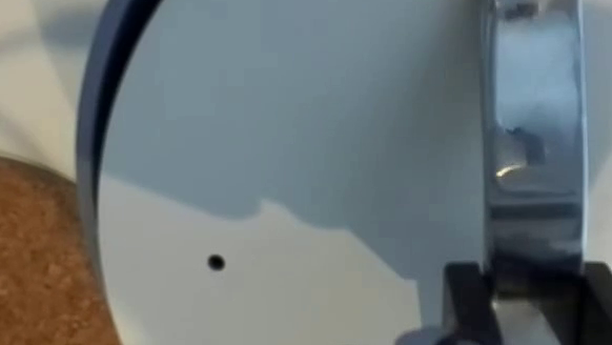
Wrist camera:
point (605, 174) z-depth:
18cm
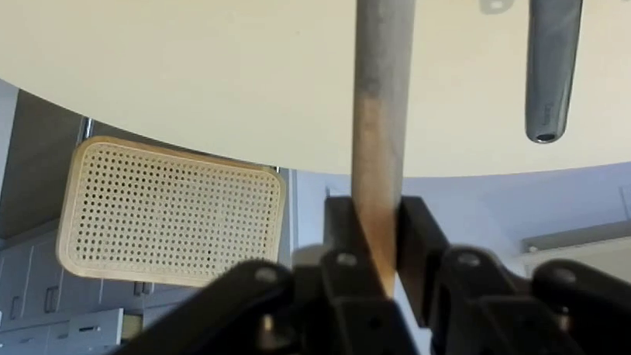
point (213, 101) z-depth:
60cm
